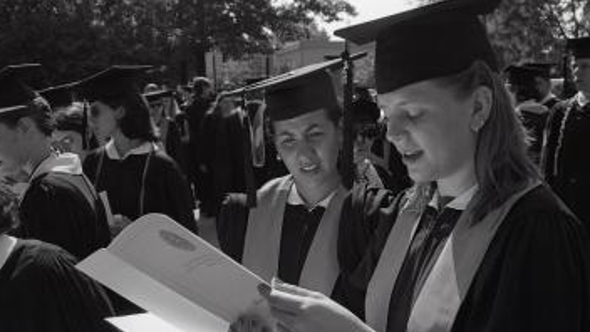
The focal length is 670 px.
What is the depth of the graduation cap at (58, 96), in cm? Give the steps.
Edges: (39, 93), (73, 85)
Actual span ≈ 27.1 cm
Span in the image = √((73 − 39)² + (93 − 85)²) = 35 px
Depth = focal length × actual span ÷ span in the image = 670 × 27.1 ÷ 35 = 518.8 cm
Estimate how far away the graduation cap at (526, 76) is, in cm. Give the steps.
Edges: (505, 71), (542, 72)
Actual span ≈ 36.9 cm
Span in the image = √((542 − 505)² + (72 − 71)²) = 37 px
Depth = focal length × actual span ÷ span in the image = 670 × 36.9 ÷ 37 = 668.2 cm
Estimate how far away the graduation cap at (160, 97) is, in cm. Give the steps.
Edges: (145, 98), (173, 92)
Actual span ≈ 30.6 cm
Span in the image = √((173 − 145)² + (98 − 92)²) = 29 px
Depth = focal length × actual span ÷ span in the image = 670 × 30.6 ÷ 29 = 707.0 cm
